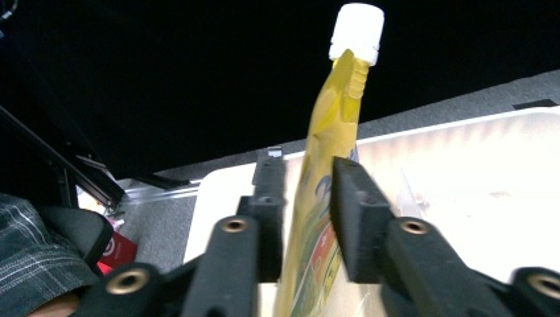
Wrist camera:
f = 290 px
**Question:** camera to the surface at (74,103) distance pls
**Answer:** 0.974 metres.

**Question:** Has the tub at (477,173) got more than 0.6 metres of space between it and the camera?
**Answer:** No.

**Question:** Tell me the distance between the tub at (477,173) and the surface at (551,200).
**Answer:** 0.053 metres.

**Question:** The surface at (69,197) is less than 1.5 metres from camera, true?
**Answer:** Yes.

